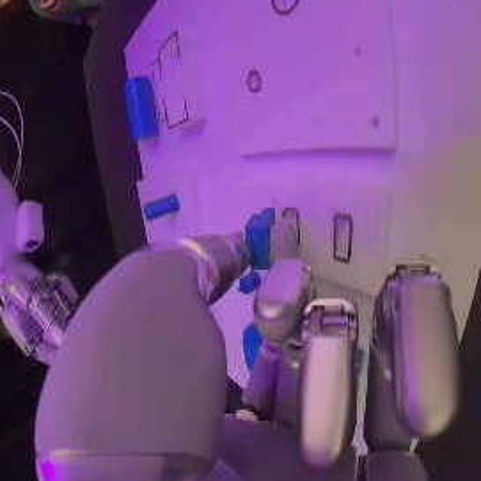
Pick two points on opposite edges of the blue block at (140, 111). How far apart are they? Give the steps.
Physical size: about 6.0 cm
Edges: (136, 76), (145, 140)
Size in the image = sqrt((145 - 136)^2 + (140 - 76)^2) = 65 px
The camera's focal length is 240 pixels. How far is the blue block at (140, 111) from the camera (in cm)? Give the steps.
Distance = focal length * physical size / size in the image = 240 * 6.0 / 65 = 22.2 cm
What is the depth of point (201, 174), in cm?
21.3
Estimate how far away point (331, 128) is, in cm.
11.7
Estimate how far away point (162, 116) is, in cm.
21.7
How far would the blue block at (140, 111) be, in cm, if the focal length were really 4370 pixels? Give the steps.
Distance = focal length * physical size / size in the image = 4370 * 6.0 / 65 = 403.4 cm
